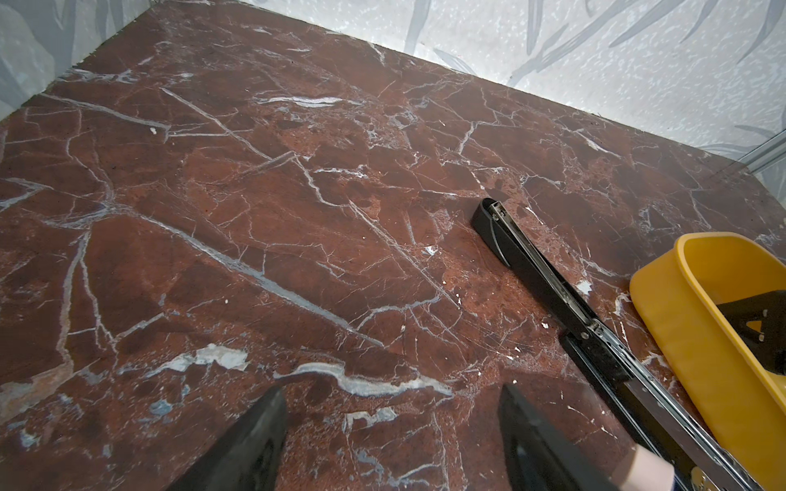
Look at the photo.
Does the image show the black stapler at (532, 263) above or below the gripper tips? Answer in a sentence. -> In the image, the black stapler at (532, 263) is above the gripper tips.
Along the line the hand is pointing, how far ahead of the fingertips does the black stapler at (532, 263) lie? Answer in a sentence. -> For the fingertips to be even with the black stapler at (532, 263), the arm must advance 0.158 m.
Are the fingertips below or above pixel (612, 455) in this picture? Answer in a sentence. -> The fingertips appear above pixel (612, 455) in the picture.
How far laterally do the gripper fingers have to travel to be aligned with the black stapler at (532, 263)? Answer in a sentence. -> The lateral move that lines the hand up with the black stapler at (532, 263) is 0.133 m to the right.
